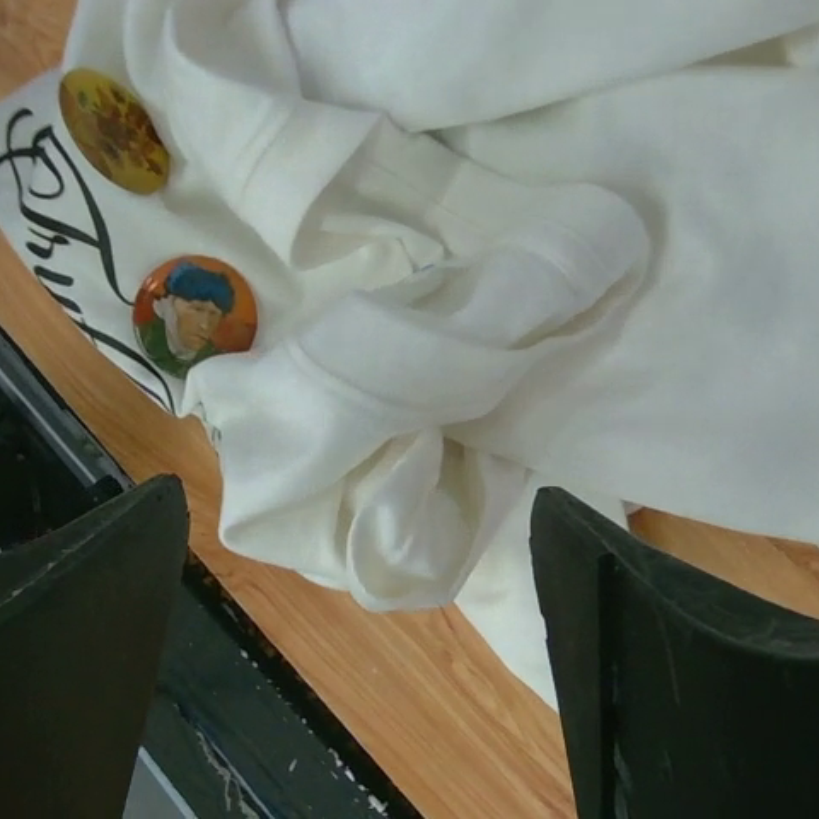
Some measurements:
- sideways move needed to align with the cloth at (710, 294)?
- 9.3cm to the right or so.
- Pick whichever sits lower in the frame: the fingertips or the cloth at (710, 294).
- In the frame, the fingertips appear lower than the cloth at (710, 294).
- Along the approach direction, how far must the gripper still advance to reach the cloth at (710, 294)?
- Close to 6.7cm.
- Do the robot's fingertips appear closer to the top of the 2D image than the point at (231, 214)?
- No.
